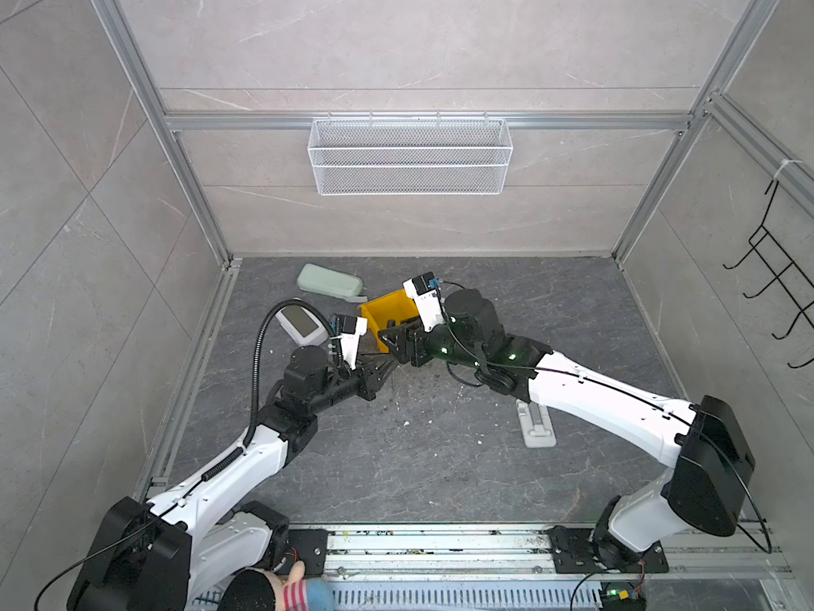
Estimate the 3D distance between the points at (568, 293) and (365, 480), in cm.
72.6
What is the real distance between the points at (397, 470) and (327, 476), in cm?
14.2
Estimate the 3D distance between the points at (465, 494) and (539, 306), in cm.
53.0
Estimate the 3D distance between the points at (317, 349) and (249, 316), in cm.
52.6
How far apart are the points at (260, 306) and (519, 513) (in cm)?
79.1
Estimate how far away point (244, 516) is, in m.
0.64
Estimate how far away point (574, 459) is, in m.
0.86
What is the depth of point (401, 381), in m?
0.98
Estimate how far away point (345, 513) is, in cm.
79.6
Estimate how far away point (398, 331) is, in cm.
67.7
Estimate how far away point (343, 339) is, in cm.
71.4
